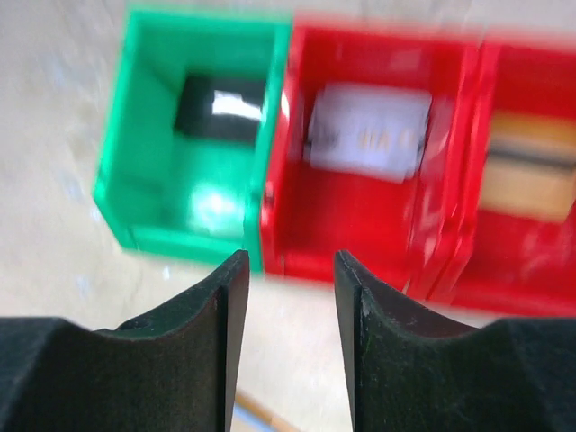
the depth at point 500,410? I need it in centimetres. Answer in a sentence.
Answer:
Along the camera's viewing axis, point 500,410 is 4.0 cm out.
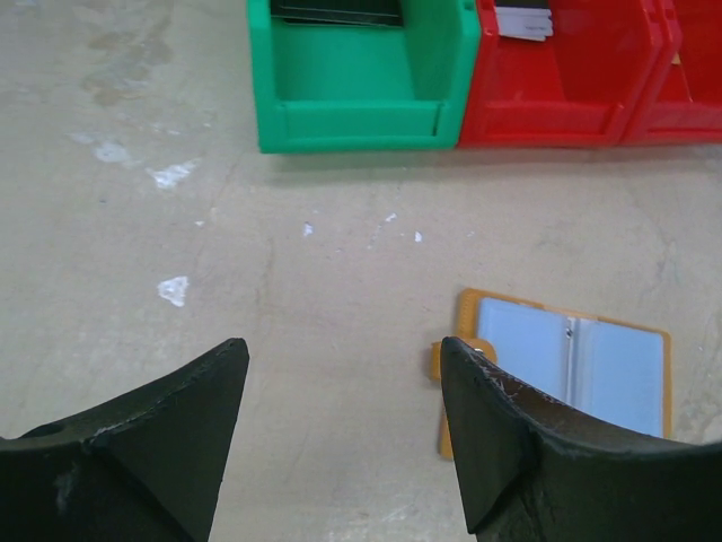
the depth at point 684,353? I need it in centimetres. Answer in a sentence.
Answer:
Along the camera's viewing axis, point 684,353 is 31.0 cm out.
